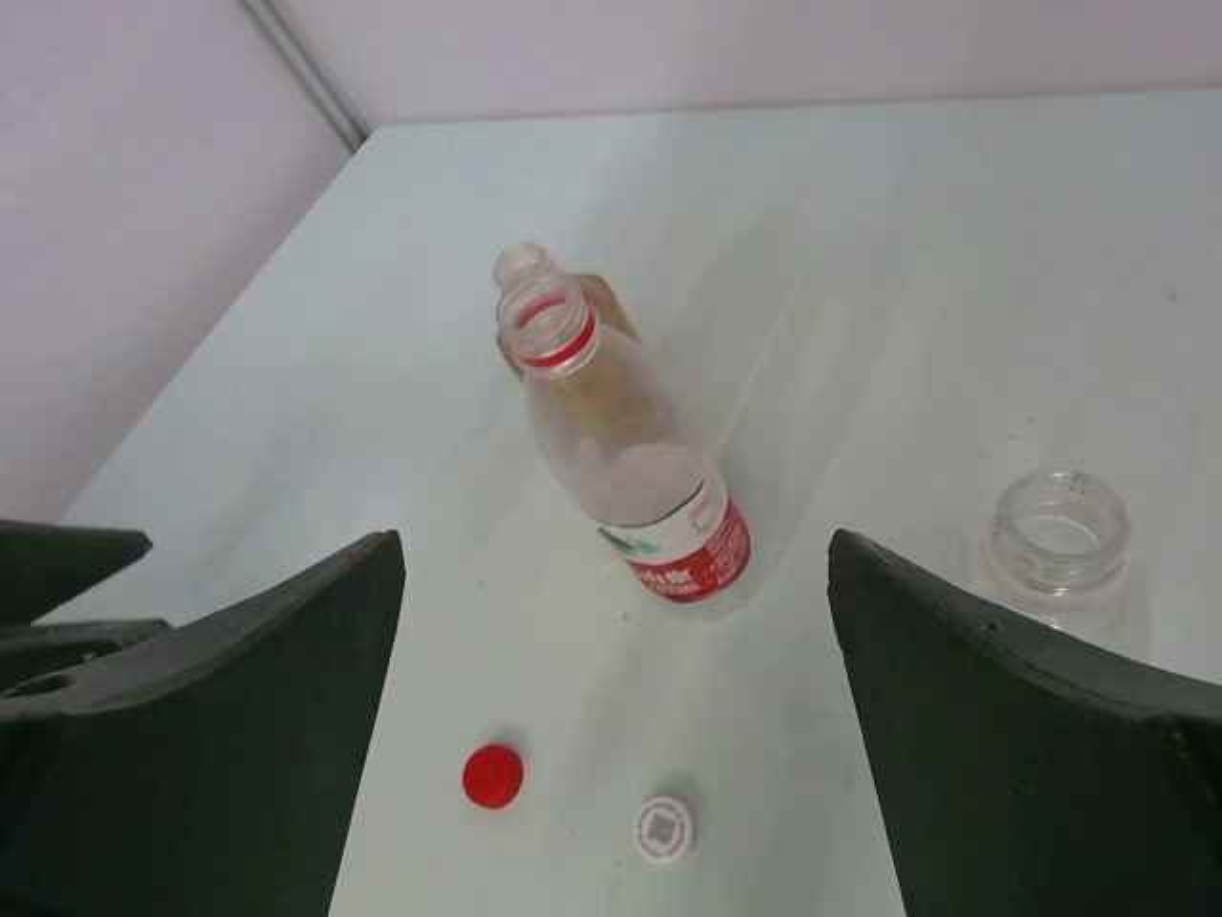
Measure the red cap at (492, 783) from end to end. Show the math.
True span ≈ 3.2 cm
Edge pixels: (492, 744), (492, 809)
Span in the image = 809 - 744 = 65 px
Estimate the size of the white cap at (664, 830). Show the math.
True span ≈ 2.9 cm
Edge pixels: (634, 830), (694, 830)
Span in the image = 694 - 634 = 60 px
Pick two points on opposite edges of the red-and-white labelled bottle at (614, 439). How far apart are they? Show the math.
True span ≈ 5.6 cm
Edge pixels: (556, 474), (681, 400)
Span in the image = sqrt((681 - 556)^2 + (474 - 400)^2) = 145 px
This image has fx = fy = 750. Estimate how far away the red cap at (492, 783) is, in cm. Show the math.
Distance = focal length * true span / span in the image = 750 * 3.2 / 65 = 36.9 cm
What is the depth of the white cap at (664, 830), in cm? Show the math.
Distance = focal length * true span / span in the image = 750 * 2.9 / 60 = 36.2 cm
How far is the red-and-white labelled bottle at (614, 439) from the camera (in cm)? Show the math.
Distance = focal length * true span / span in the image = 750 * 5.6 / 145 = 29.0 cm
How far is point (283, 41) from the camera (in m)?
0.810
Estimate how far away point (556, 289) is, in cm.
24.8
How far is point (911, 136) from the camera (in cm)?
54.7
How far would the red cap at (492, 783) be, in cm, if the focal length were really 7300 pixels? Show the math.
Distance = focal length * true span / span in the image = 7300 * 3.2 / 65 = 359.4 cm
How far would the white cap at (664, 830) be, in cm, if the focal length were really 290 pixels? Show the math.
Distance = focal length * true span / span in the image = 290 * 2.9 / 60 = 14.0 cm
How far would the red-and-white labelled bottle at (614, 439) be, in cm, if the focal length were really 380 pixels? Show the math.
Distance = focal length * true span / span in the image = 380 * 5.6 / 145 = 14.7 cm
